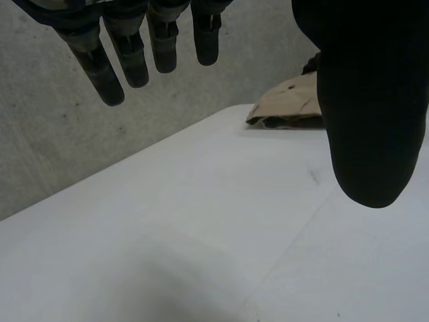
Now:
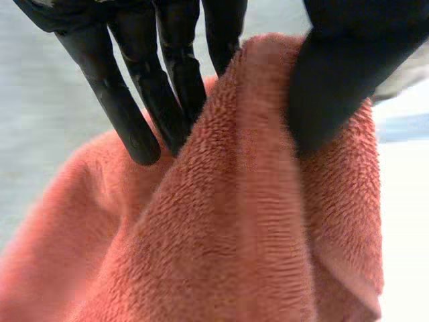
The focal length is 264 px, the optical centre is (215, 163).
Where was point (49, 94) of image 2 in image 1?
out of view
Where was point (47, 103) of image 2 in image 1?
out of view
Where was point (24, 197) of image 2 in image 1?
out of view
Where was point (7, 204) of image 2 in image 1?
out of view
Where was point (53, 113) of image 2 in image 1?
out of view
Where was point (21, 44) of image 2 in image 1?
out of view
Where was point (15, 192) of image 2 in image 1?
out of view
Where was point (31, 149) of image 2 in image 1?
out of view
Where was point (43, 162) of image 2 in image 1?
out of view
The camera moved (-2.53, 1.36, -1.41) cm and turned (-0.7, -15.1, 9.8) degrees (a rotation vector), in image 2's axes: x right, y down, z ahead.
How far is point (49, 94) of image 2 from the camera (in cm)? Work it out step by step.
Match in image 1: out of view, so can't triangulate
Estimated depth ≈ 56.4 cm
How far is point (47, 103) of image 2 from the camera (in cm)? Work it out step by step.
Match in image 1: out of view, so can't triangulate
Estimated depth ≈ 56.3 cm
